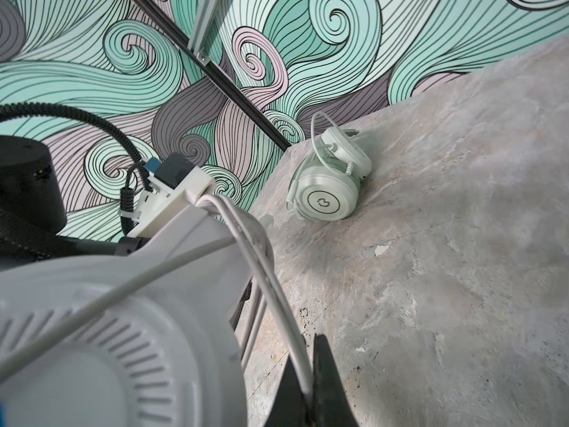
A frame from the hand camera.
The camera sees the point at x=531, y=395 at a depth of 14.2 centimeters.
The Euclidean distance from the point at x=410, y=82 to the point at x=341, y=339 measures 45.4 centimeters.
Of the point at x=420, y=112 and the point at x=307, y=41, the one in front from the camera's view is the point at x=420, y=112.
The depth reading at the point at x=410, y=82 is 44.5 centimeters.
